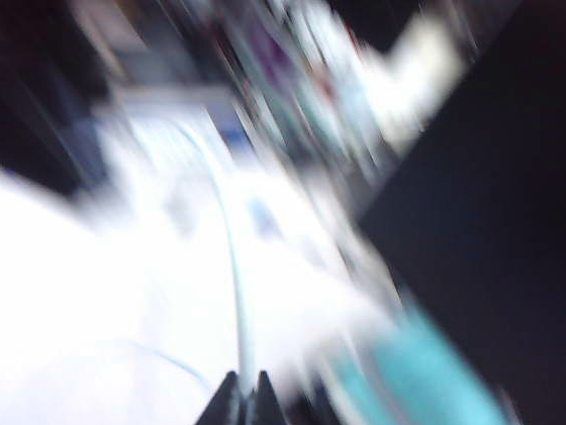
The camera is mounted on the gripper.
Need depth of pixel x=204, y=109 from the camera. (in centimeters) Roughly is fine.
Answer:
About 87 centimeters.
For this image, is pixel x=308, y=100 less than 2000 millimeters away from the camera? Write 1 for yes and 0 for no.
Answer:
1
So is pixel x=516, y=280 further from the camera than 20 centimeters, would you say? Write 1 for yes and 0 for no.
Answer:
1
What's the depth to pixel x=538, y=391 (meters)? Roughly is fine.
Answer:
About 0.38 meters.
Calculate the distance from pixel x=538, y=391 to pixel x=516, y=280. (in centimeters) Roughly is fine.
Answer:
About 10 centimeters.
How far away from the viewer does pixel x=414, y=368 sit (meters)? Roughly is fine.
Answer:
About 0.52 meters.
